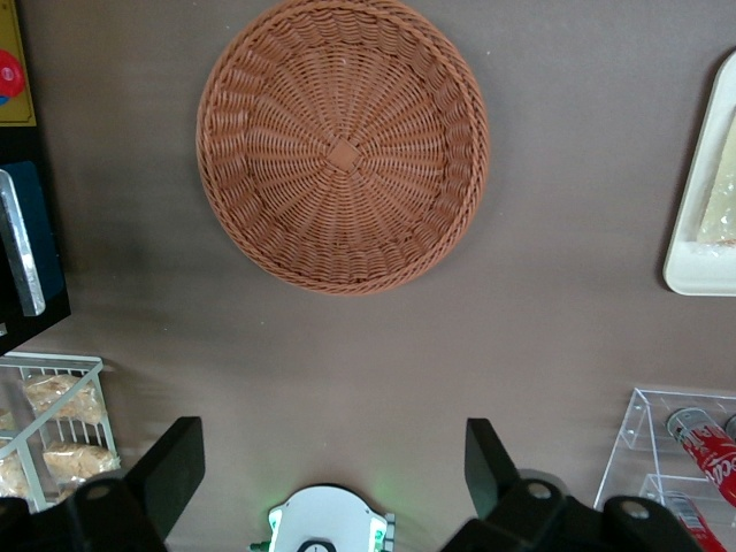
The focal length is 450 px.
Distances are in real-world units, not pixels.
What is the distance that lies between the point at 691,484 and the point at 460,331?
0.42 m

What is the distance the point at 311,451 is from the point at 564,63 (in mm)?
593

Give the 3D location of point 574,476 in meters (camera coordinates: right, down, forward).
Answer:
(0.298, 0.285, 0.649)

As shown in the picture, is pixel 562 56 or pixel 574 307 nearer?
pixel 562 56

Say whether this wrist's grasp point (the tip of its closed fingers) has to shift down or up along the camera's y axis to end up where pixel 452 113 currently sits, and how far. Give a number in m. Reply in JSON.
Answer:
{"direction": "up", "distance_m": 0.219}

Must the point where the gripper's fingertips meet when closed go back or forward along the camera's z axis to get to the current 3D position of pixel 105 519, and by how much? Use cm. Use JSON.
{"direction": "back", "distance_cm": 6.9}

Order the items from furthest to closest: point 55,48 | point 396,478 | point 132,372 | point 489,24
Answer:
point 396,478 > point 132,372 > point 55,48 > point 489,24

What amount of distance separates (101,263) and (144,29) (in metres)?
0.28

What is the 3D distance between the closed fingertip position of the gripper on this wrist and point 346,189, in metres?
0.37

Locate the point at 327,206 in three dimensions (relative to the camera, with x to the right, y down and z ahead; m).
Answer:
(-0.050, -0.085, 0.505)

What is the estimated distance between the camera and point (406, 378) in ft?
1.98

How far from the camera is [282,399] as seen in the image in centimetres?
63.2

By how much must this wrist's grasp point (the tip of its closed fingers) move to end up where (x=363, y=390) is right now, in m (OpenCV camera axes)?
(0.002, 0.097, 0.453)

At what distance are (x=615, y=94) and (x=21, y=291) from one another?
0.65 meters

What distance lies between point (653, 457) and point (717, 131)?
0.44m

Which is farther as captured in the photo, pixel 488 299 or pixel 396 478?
pixel 396 478

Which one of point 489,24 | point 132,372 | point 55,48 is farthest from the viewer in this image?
point 132,372

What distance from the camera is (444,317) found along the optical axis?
56.4 centimetres

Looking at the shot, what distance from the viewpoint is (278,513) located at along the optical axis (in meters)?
0.69

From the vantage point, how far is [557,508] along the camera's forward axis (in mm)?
98

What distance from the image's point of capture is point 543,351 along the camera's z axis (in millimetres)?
573

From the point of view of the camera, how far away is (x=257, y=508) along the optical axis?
72.0 cm

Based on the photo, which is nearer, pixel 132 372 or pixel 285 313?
pixel 285 313

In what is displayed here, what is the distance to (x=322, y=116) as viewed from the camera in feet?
1.54

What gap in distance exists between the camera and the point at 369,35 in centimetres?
42.3

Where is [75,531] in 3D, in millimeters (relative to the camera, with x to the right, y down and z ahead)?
(-61, 52, 92)

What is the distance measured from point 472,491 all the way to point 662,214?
486mm
